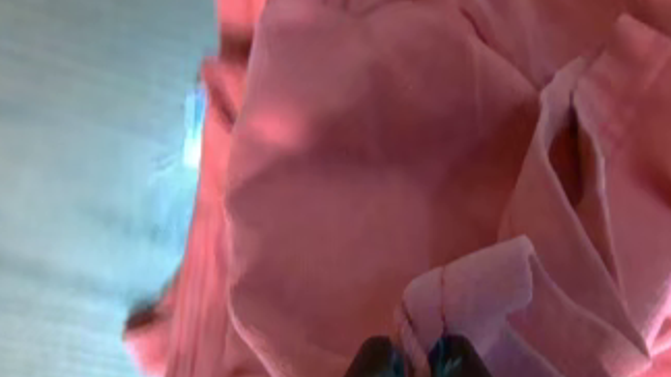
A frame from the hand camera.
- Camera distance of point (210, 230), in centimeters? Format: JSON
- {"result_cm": 27.9}
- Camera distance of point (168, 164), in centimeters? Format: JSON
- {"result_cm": 27.7}
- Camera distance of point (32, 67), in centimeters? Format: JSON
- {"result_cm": 26.4}
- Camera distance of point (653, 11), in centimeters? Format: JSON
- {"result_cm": 24.1}
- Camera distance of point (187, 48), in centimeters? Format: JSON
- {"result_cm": 26.0}
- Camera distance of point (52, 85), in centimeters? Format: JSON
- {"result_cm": 26.7}
